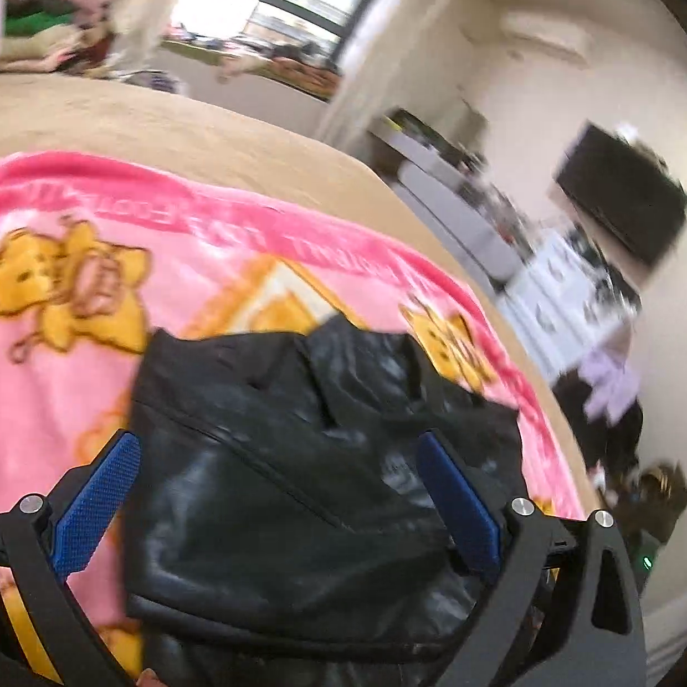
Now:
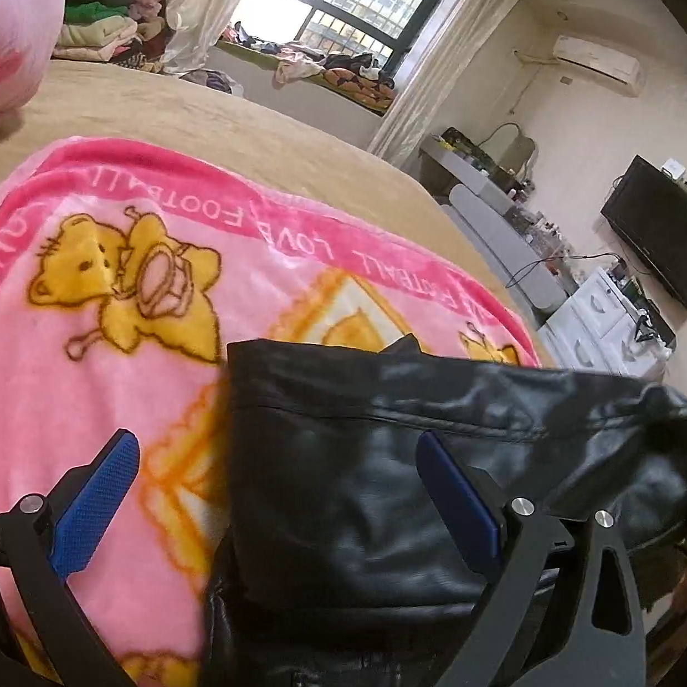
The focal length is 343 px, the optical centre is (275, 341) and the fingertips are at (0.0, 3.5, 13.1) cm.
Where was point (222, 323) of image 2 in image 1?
[150, 316]
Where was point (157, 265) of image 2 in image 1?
[89, 268]
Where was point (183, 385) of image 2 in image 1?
[114, 377]
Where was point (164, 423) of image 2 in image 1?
[97, 412]
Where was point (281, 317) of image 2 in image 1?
[209, 305]
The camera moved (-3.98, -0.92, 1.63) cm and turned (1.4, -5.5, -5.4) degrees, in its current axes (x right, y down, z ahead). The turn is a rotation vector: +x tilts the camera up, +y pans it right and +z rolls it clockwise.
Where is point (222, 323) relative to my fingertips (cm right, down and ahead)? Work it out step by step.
Same point in image 1: (150, 316)
Lens distortion: too large to triangulate
Estimated depth ≈ 31.8 cm
Right of the camera = (x − centre x) × depth ÷ focal length = (222 − 275) × 31.8 ÷ 343 = -4.9 cm
Down from the camera = (y − centre y) × depth ÷ focal length = (323 − 341) × 31.8 ÷ 343 = -1.7 cm
Offset = (right, down, depth) − fingertips = (-4.9, -1.7, 31.8) − (0.0, 3.5, 13.1) = (-4.9, -5.2, 18.7) cm
Would closing now pinch that exact spot? no
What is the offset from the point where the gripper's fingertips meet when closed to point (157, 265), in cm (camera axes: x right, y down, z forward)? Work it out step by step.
Same point in image 1: (89, 268)
Lens distortion: too large to triangulate
Estimated depth ≈ 31.9 cm
Right of the camera ≈ -11.6 cm
Down from the camera ≈ -7.5 cm
Offset = (right, down, depth) − fingertips = (-11.6, -7.5, 31.9) − (0.0, 3.5, 13.1) = (-11.6, -11.0, 18.8) cm
Would closing now pinch that exact spot? no
